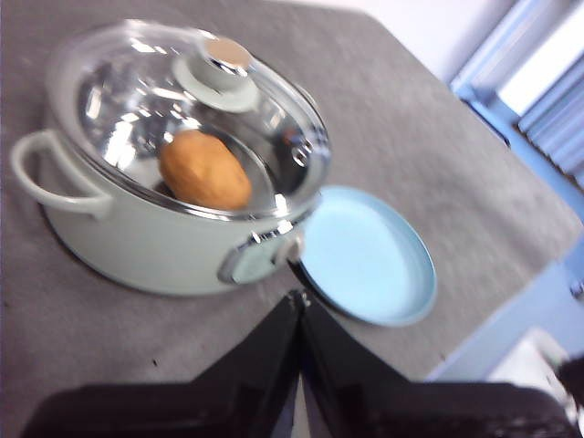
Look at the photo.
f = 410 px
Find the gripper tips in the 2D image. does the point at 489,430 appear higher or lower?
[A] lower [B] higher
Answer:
[A]
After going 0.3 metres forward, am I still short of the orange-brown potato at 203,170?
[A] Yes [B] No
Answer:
[B]
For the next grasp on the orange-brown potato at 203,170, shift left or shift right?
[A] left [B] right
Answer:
[A]
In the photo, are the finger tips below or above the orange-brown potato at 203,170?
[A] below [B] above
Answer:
[A]
